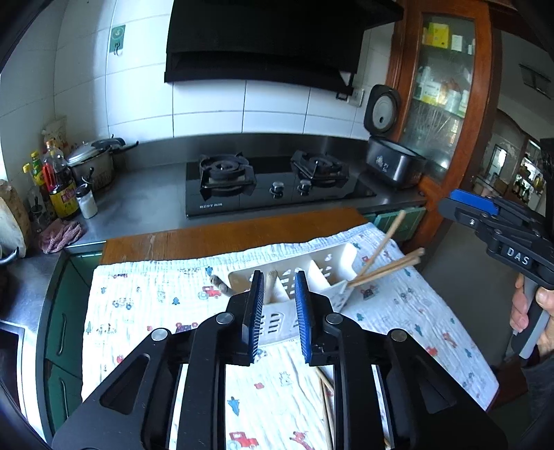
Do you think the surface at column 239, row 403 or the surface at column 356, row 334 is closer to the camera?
surface at column 356, row 334
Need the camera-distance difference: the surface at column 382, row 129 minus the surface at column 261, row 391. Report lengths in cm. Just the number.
77.0
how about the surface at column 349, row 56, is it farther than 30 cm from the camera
yep
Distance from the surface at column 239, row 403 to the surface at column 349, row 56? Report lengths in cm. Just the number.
126.9
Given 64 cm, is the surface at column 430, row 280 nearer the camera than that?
nope
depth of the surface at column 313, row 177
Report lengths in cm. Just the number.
86.4
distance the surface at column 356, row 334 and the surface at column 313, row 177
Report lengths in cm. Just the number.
83.6
